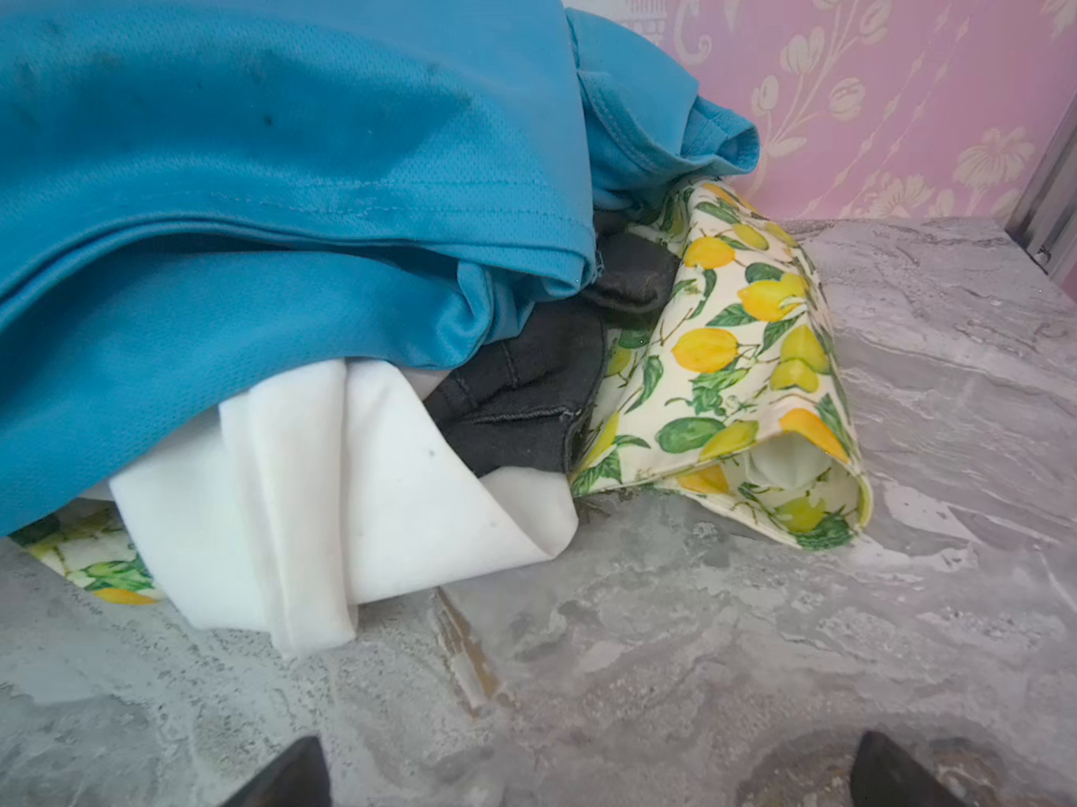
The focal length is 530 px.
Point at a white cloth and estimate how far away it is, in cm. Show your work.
Location: (305, 507)
Endpoints: (292, 371), (384, 597)
Apparent size = √((384 − 292)² + (597 − 371)²) = 244 px
Physical size ≈ 6.9 cm
Distance = focal length × physical size / apparent size = 530 × 6.9 / 244 = 15.0 cm
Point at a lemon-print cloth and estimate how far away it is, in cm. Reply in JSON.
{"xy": [720, 415], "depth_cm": 18.6}
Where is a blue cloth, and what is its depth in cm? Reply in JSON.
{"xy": [152, 202], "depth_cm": 14.0}
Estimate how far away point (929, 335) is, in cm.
29.1
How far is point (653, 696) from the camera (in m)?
0.174
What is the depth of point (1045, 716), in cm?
16.6
